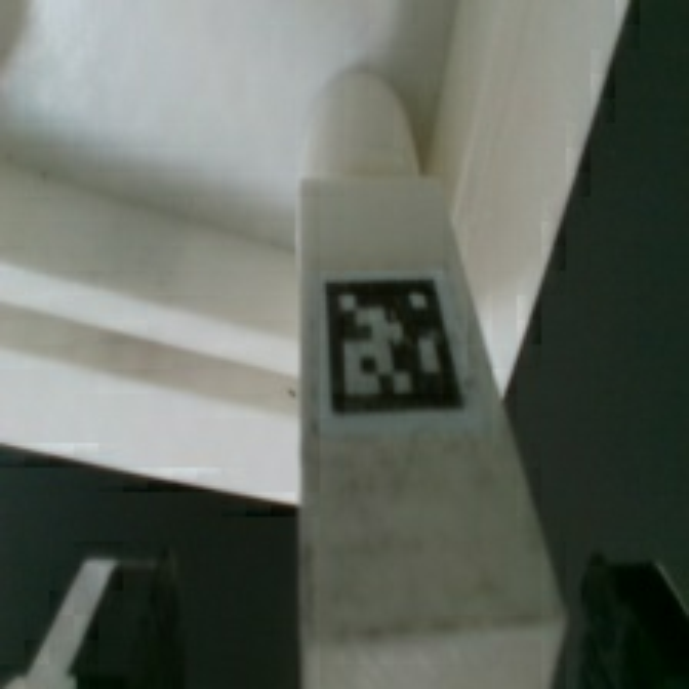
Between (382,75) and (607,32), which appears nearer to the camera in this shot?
(607,32)

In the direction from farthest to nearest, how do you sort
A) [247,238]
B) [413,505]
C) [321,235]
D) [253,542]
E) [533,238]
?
[253,542] → [247,238] → [533,238] → [321,235] → [413,505]

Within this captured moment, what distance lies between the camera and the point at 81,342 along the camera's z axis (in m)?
0.129

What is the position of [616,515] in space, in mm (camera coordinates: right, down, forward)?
(113, 42, 206)

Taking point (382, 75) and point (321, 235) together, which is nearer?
point (321, 235)

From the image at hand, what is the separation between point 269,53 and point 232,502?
0.103 meters

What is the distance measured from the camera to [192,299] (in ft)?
0.419

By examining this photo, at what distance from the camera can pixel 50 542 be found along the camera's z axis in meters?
0.195

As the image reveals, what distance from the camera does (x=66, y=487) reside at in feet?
0.602

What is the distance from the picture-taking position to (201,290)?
0.427 ft

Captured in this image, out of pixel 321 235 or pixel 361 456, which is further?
pixel 321 235

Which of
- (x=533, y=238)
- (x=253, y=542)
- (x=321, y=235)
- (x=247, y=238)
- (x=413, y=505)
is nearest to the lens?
(x=413, y=505)

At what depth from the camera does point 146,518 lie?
192 mm

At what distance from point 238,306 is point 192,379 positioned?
0.017 meters

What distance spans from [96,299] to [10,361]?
2.7cm

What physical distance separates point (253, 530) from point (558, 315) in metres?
0.125

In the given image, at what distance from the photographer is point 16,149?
135 millimetres

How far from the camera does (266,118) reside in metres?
0.136

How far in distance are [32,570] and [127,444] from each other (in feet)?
0.325

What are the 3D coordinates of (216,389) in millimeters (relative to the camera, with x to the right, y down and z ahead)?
(-36, 8, 134)

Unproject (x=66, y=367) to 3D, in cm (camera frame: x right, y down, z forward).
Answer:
(-7.4, 0.4, 12.8)

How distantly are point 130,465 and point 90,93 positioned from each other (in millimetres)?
59

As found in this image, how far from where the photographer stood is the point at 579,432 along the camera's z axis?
187 millimetres
